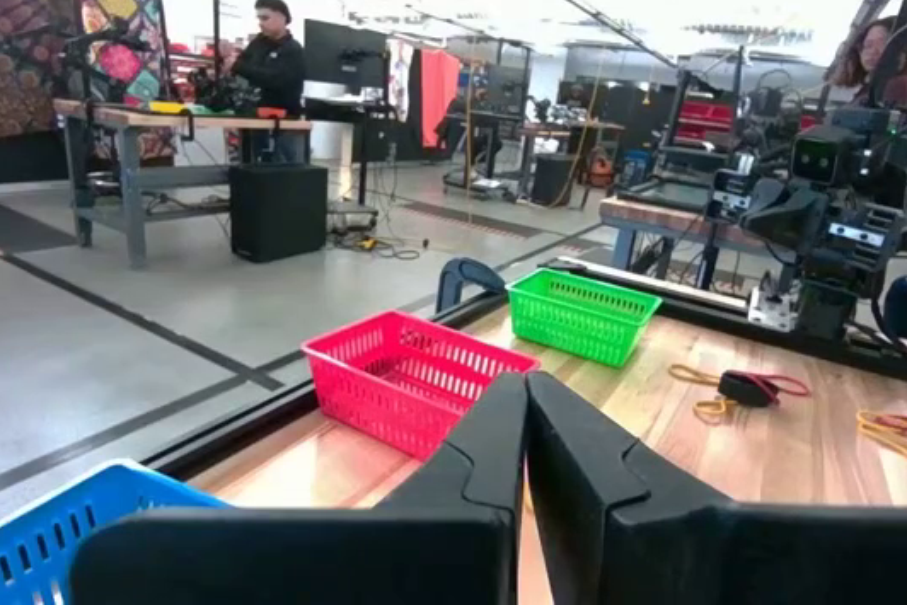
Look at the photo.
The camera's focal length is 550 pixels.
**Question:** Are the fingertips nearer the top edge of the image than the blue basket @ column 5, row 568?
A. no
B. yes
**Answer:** B.

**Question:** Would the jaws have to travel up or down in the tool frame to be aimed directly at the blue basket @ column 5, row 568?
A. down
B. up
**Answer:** A.

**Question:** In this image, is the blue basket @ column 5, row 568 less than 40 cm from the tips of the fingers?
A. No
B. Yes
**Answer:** B.

